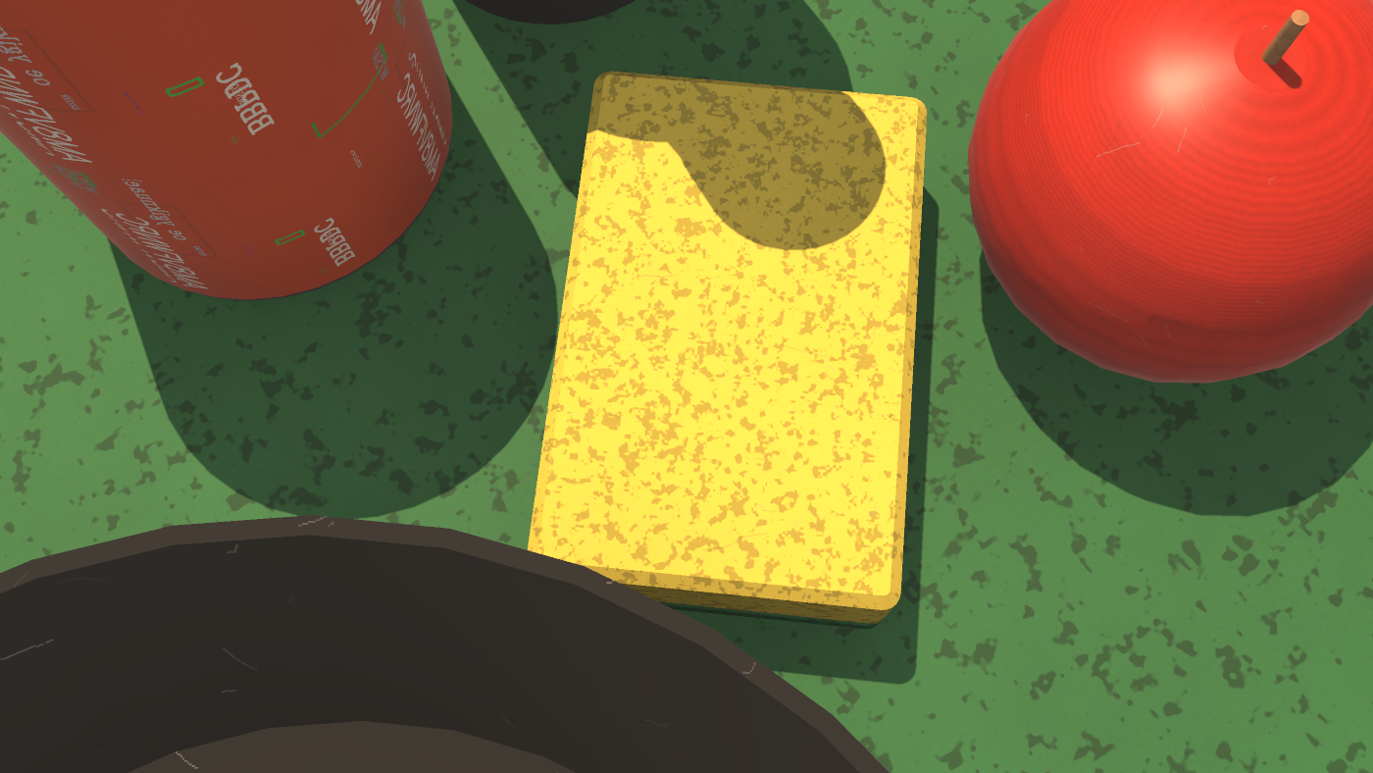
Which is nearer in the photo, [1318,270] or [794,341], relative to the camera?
[1318,270]

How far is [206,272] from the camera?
242 mm

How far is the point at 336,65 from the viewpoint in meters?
0.205

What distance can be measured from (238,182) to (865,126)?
0.109 m

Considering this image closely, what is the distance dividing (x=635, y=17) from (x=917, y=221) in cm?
8.2

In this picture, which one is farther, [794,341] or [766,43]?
[766,43]

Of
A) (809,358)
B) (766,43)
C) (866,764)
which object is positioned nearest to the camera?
(866,764)

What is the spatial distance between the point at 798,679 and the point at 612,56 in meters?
0.131

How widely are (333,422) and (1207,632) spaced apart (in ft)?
0.538

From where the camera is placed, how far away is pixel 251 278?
0.244 m

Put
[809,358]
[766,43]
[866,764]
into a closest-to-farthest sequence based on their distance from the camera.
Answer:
[866,764] < [809,358] < [766,43]

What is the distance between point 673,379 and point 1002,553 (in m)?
0.069

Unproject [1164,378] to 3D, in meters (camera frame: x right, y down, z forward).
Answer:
(0.080, -0.001, 0.223)

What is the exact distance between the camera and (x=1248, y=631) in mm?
237

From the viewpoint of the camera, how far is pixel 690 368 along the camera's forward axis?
227mm

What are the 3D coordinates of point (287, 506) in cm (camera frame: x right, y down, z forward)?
(-7.4, 2.2, 24.6)

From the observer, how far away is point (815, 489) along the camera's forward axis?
0.723 ft

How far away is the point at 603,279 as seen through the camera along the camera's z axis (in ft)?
0.762

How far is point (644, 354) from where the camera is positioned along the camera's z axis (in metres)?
0.228

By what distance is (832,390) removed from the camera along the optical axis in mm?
226

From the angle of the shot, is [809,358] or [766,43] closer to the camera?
[809,358]

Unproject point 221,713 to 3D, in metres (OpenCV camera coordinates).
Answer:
(-0.079, 0.055, 0.225)

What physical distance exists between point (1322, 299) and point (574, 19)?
0.154 m
